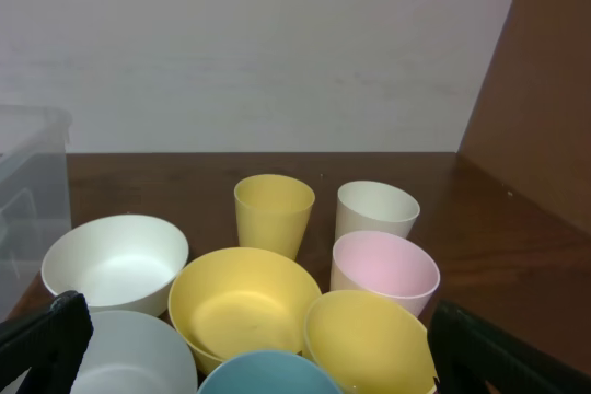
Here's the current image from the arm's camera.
In the gripper frame, the vertical correction needed to align with the light blue cup seen at (265, 371) is 10cm down.
The sideways correction needed to align the end effector with the pink cup seen at (382, 264) is 11cm to the right.
Along the tool axis, the pink cup seen at (382, 264) sits beyond the tool tip by 18cm.
The lateral shift required before the jaws line up with the white bowl seen at (117, 261) is 14cm to the left.
The arm's lateral step to align the jaws with the yellow bowl seen at (243, 291) is 1cm to the left.
In this image, the depth of the light blue cup seen at (265, 371) is roughly 19cm.
